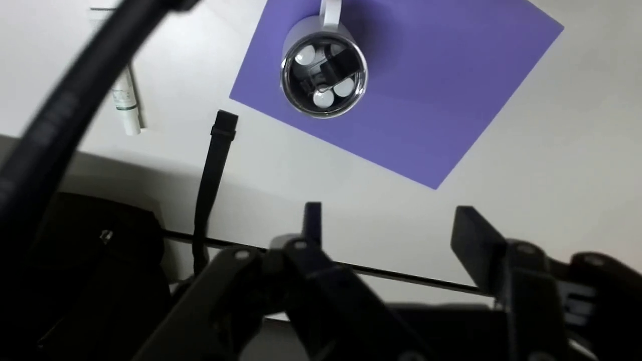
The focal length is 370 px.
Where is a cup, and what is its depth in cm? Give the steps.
Pixel: (324, 65)
Edges: (280, 78), (357, 46)
Span in pixels = sqrt((357 - 280)^2 + (78 - 46)^2) = 83 px
Real span: about 7.9 cm
Depth = focal length * real span / span in pixels = 370 * 7.9 / 83 = 35.2 cm
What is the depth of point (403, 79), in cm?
46.4
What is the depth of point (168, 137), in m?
0.49
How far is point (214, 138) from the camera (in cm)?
49.0
